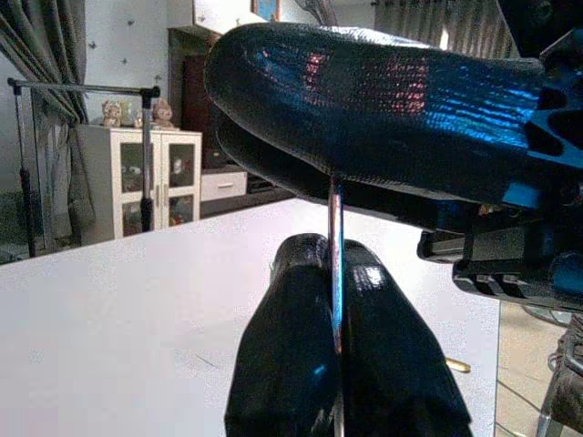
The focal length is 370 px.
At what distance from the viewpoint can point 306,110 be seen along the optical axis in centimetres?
6.7

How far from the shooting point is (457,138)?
66 millimetres

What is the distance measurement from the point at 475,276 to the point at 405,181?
5.0 cm

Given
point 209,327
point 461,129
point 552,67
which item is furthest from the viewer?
point 209,327

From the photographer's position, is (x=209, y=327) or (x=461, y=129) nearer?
(x=461, y=129)

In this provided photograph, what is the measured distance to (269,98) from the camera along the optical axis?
6.8 cm

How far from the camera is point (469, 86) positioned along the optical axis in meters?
0.066

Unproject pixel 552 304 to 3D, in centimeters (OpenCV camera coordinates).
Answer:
(5.9, 2.0, 8.3)

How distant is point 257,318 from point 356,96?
0.144 feet

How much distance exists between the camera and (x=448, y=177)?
69 millimetres

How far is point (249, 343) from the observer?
0.205ft

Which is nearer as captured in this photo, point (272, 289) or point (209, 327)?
point (272, 289)

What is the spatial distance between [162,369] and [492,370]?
14.79 inches

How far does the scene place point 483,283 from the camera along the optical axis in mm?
100

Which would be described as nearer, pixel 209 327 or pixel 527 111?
pixel 527 111

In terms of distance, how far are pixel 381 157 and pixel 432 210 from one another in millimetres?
57

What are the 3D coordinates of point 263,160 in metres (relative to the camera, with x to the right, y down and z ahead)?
(-0.008, -0.015, 0.093)

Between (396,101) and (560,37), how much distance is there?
6.7 centimetres

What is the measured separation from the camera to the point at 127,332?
0.437 meters

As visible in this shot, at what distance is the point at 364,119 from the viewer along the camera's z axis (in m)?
0.067

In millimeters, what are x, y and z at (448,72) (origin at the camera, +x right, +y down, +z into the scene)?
(28, -27, 66)

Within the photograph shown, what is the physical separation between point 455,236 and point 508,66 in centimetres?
7.1

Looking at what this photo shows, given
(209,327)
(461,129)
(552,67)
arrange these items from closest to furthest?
(461,129), (552,67), (209,327)
